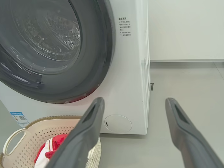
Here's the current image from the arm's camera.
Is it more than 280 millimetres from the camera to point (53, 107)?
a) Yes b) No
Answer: a
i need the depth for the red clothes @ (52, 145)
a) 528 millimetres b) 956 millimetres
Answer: a
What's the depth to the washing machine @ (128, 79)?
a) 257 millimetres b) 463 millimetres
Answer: b
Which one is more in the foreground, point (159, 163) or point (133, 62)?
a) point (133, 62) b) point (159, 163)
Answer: a
